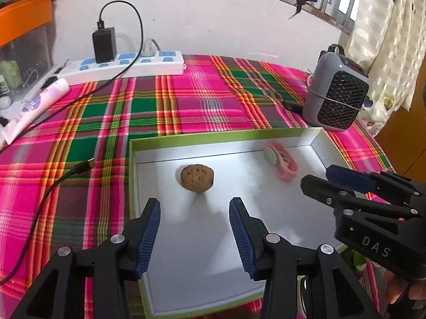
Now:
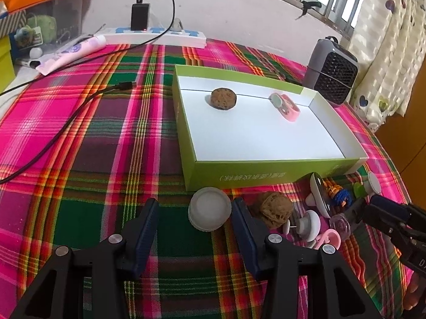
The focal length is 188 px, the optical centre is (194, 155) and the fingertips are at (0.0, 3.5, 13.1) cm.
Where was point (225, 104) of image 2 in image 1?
[200, 186]
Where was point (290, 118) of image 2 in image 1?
[286, 178]
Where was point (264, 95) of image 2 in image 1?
[255, 147]
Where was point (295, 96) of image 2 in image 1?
[293, 139]
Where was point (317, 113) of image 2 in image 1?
[320, 153]
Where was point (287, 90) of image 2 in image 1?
[284, 137]
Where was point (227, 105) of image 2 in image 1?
[202, 187]
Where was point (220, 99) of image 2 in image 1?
[192, 182]
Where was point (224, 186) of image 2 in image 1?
[194, 315]
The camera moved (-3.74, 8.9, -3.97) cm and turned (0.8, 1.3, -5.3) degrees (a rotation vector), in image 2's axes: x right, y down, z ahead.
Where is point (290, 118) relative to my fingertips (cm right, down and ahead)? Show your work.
In image 1: (286, 178)
Lens distortion: too large to triangulate
Estimated depth ≈ 22.8 cm
Right of the camera ≈ 13.0 cm
Down from the camera ≈ -5.0 cm
From the fingertips = (right, down, depth) - fingertips = (13.0, -5.0, 22.8) - (0.0, 3.5, 13.1) = (13.0, -8.5, 9.7) cm
Is that point where the fingertips would close? no
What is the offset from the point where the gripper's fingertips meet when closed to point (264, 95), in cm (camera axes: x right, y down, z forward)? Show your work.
In image 1: (255, 147)
Lens distortion: too large to triangulate
Estimated depth ≈ 25.2 cm
Right of the camera ≈ 10.3 cm
Down from the camera ≈ -8.8 cm
From the fingertips = (right, down, depth) - fingertips = (10.3, -8.8, 25.2) - (0.0, 3.5, 13.1) = (10.3, -12.3, 12.1) cm
Is that point where the fingertips would close? no
